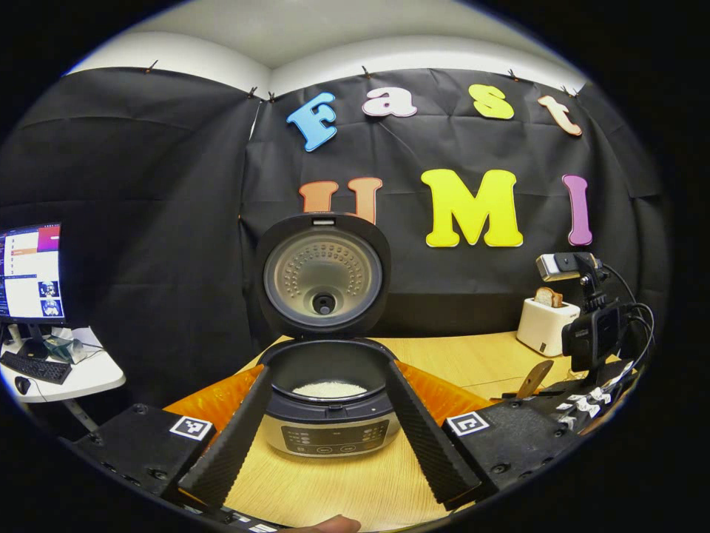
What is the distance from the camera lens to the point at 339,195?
0.805 meters

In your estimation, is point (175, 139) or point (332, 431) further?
point (175, 139)

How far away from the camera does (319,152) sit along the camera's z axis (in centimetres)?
83.6

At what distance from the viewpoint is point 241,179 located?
0.886m

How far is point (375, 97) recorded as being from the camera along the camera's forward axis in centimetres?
73.7

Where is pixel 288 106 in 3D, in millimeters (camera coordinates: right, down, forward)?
(-297, -900, 863)

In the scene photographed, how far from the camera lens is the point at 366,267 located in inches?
14.27

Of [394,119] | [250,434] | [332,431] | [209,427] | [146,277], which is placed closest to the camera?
[209,427]

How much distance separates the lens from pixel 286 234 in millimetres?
323

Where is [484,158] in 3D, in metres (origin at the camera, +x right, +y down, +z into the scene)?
(0.445, -0.408, 0.623)

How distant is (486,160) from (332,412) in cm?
85.0

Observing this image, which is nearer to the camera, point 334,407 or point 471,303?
point 334,407

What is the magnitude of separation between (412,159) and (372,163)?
146 mm

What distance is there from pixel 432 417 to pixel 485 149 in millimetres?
859

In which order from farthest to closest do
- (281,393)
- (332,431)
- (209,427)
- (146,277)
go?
(146,277), (281,393), (332,431), (209,427)

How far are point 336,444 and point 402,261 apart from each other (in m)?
0.628

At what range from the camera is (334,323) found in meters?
0.380

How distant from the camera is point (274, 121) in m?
0.881

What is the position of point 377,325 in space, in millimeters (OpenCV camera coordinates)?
(80, 227, 777)

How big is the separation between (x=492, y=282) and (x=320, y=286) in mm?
576

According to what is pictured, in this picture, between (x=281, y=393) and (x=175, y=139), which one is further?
(x=175, y=139)

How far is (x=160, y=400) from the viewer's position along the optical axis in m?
0.527

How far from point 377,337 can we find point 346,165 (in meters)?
0.714
